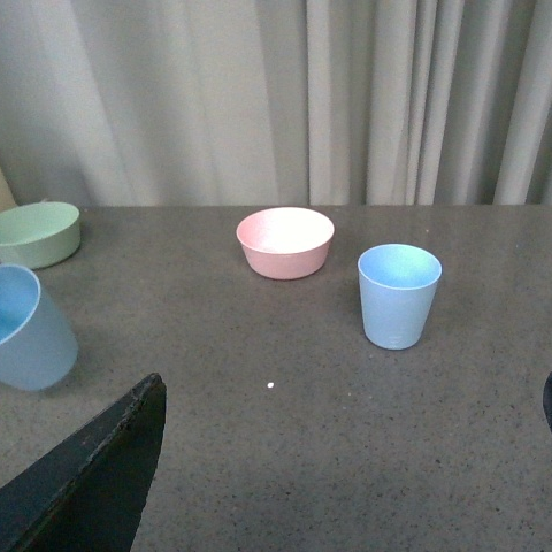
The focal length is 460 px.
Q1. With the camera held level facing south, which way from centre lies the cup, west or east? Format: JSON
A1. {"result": "west"}

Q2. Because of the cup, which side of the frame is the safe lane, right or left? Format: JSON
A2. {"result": "left"}

